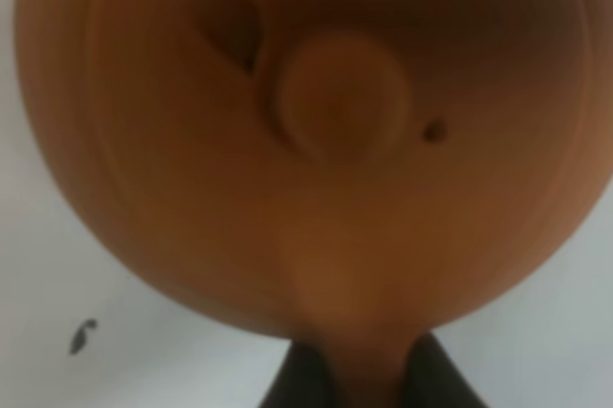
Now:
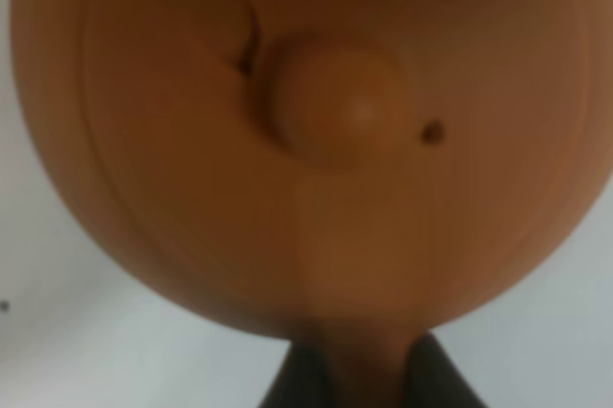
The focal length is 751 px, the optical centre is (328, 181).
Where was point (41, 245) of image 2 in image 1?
[118, 264]
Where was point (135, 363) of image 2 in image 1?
[232, 375]
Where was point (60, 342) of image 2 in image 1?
[153, 356]
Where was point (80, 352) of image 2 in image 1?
[174, 365]
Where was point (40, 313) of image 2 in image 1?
[128, 329]
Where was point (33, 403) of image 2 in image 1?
out of view
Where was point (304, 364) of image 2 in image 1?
on the gripper
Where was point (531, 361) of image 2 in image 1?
out of view
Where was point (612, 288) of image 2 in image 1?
out of view
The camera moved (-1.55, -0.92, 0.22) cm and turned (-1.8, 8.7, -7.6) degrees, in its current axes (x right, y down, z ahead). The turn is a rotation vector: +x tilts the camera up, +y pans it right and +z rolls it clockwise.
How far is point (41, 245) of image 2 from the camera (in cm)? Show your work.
Match in image 1: (118, 264)
Lens distortion: small
Without the rotation = (118, 264) rotated by (1.8, -8.7, 7.6) degrees = (-19, 206)
Shift in x = -19 − 41 = -60 px
Pixels from centre = -19 − 328 = -347 px
Depth = (focal length × move right − pixels from centre × move ahead) / shift = (751 × (-1.55) − (-347) × 0.22) / (-60) = (-1164.05 − (-76.34)) / (-60) = -1087.71 / (-60) = 18.1 cm
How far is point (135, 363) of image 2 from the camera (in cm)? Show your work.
Match in image 1: (232, 375)
Lens distortion: small
Without the rotation = (232, 375) rotated by (1.8, -8.7, 7.6) degrees = (90, 334)
Shift in x = 90 − 135 = -45 px
Pixels from centre = 90 − 328 = -238 px
Depth = (focal length × move right − pixels from centre × move ahead) / shift = (751 × (-1.55) − (-238) × 0.22) / (-45) = (-1164.05 − (-52.36)) / (-45) = -1111.69 / (-45) = 24.7 cm
